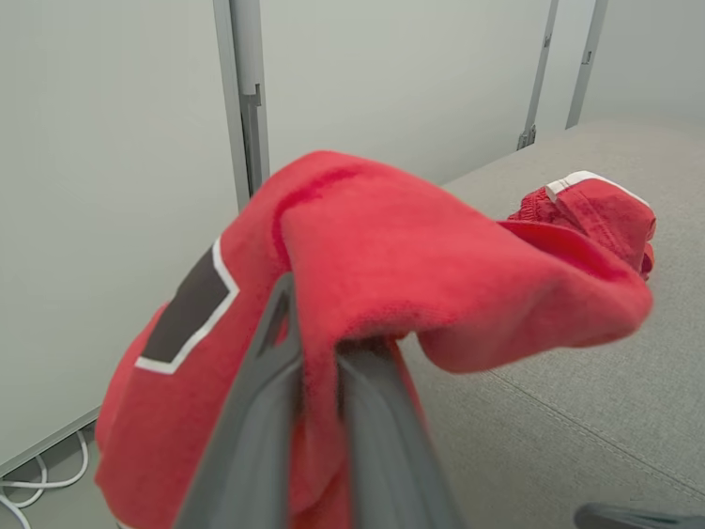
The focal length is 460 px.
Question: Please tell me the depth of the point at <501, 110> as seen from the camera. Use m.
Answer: approximately 1.315 m

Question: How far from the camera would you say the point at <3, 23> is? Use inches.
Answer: approximately 17.1 in

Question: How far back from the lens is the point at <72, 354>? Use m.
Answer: approximately 0.628 m

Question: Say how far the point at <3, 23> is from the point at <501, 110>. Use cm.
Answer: approximately 119.3 cm

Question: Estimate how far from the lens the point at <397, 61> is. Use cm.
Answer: approximately 90.7 cm

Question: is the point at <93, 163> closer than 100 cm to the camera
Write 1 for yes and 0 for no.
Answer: 1

